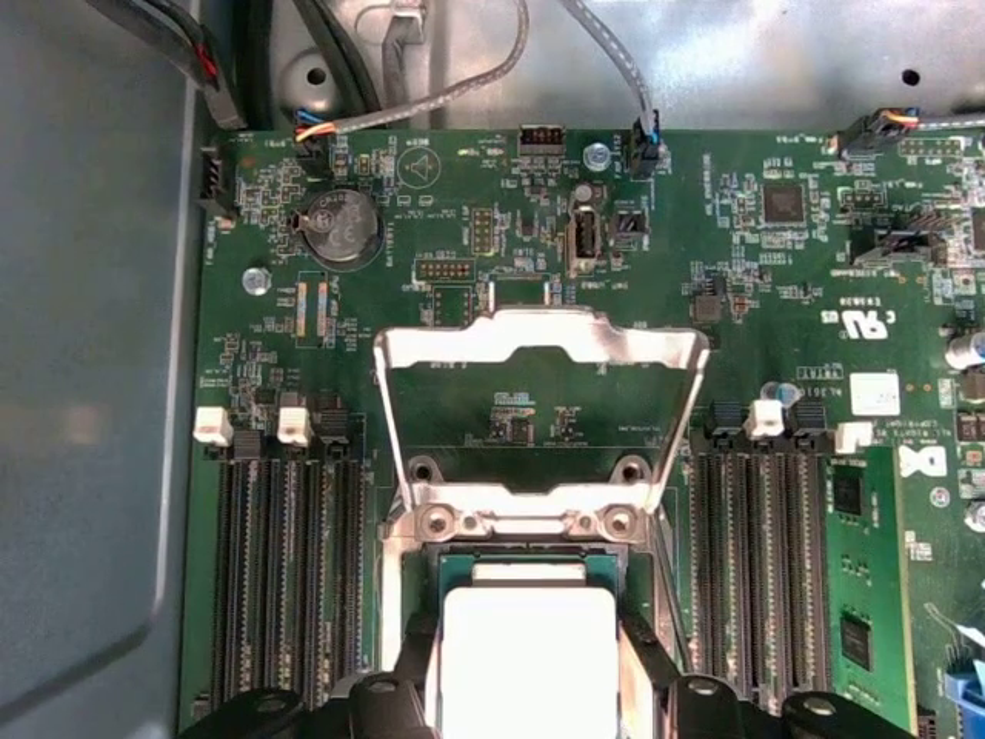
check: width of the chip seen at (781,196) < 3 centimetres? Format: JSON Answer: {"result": true}
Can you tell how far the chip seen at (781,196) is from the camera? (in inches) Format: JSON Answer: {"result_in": 6.7}
